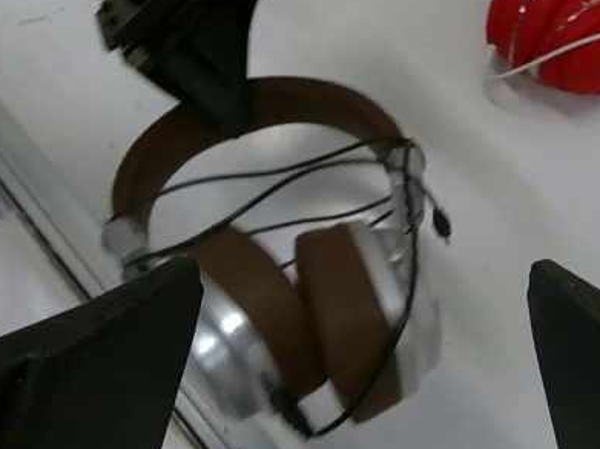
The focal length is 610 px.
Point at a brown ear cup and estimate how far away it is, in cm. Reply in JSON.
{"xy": [229, 258], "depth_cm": 22.7}
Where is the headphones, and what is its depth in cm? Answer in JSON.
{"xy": [583, 37], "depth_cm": 40.8}
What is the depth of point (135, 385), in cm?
11.0
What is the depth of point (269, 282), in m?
0.223
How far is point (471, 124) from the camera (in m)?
0.471
